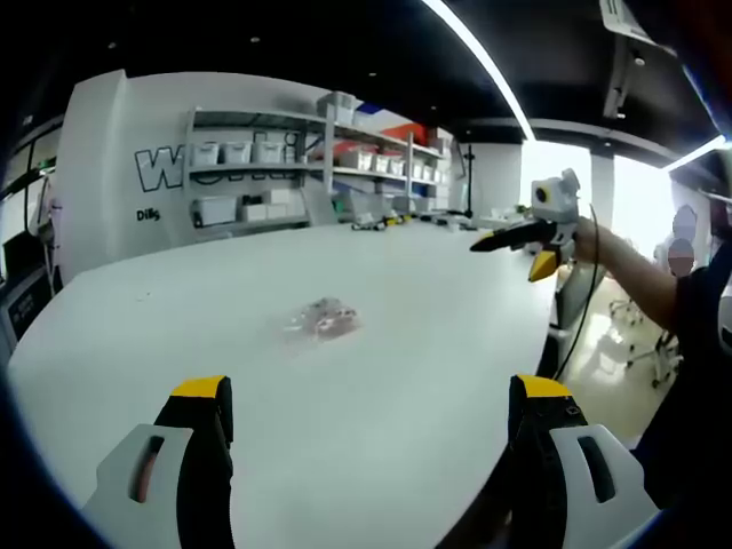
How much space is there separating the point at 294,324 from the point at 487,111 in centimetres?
508.8

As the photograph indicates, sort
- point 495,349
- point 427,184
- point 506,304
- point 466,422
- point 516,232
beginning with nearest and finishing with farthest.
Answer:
point 466,422, point 495,349, point 516,232, point 506,304, point 427,184

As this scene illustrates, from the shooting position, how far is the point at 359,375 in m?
0.244

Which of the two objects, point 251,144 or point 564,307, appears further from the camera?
point 251,144

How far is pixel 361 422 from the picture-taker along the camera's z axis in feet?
0.598

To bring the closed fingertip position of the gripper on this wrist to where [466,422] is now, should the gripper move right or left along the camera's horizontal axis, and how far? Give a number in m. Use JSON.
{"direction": "right", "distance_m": 0.088}

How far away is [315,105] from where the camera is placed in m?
2.595

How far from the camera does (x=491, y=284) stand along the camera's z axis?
53.3cm

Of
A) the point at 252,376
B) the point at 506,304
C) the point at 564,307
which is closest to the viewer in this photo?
the point at 252,376

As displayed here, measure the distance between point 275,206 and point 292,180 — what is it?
0.607 metres

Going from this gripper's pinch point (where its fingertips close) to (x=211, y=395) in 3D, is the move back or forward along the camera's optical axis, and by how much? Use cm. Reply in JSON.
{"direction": "back", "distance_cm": 4.7}

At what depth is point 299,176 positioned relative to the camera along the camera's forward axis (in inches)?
106.76

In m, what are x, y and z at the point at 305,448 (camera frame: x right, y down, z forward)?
(-0.051, 0.136, 0.150)

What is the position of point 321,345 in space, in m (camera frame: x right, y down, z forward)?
(-0.062, 0.088, 0.293)

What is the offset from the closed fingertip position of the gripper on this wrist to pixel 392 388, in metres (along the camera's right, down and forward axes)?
(0.024, 0.063, 0.102)

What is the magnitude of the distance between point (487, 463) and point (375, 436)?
97 mm

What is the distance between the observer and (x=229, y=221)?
206.9 cm

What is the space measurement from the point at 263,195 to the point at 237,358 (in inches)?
99.57

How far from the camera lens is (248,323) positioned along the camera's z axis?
331 mm

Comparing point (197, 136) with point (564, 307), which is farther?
point (197, 136)

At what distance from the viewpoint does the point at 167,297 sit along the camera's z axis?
14.94 inches

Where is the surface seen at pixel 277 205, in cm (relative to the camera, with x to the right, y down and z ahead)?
(-95.6, -71.9, 227.0)

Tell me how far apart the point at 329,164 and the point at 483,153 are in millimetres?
4040

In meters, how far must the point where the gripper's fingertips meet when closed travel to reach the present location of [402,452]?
0.096

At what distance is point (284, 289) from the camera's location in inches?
18.08

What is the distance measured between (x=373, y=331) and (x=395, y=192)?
3.749 m

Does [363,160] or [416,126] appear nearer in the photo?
[363,160]
